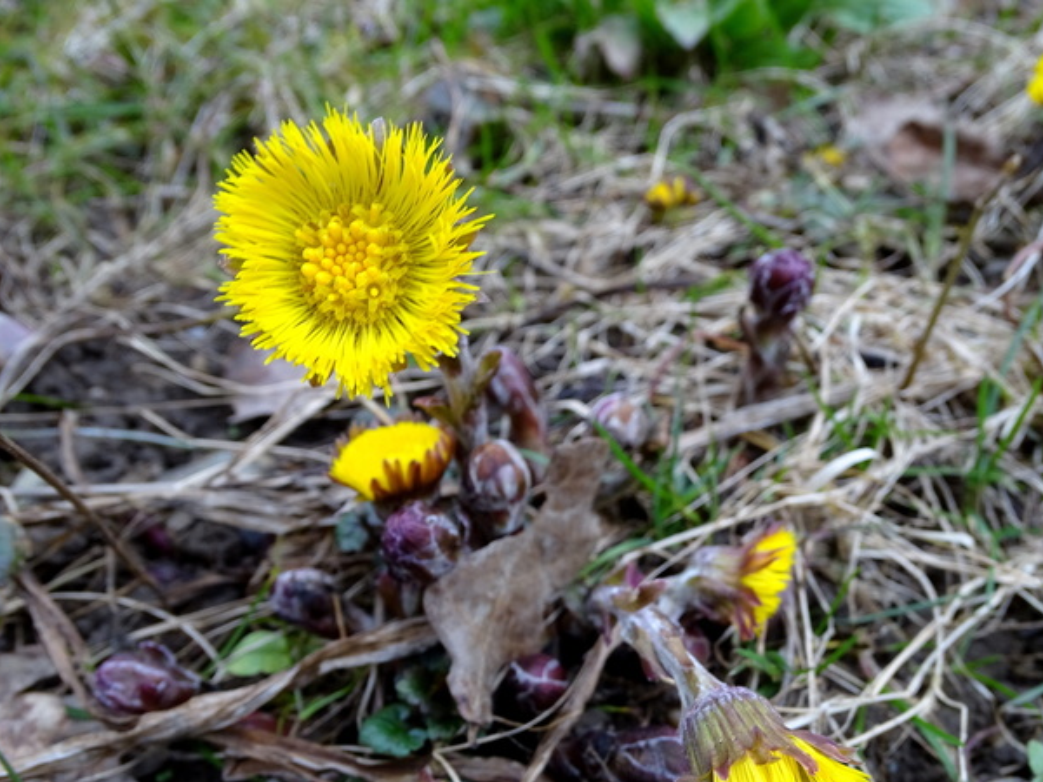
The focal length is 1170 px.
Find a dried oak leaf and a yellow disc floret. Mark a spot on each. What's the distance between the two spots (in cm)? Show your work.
Dried oak leaf: at (517, 583), depth ≈ 14.3 cm
Yellow disc floret: at (348, 247), depth ≈ 13.3 cm
Gap across the image ≈ 4.3 cm
Depth gap = 14.3 − 13.3 = 1.0 cm
Distance = √(gap across the image² + depth gap²) = √(4.3² + 1.0²) = 4.4 cm
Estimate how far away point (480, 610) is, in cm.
13.9
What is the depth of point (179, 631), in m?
0.161
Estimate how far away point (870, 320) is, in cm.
19.1
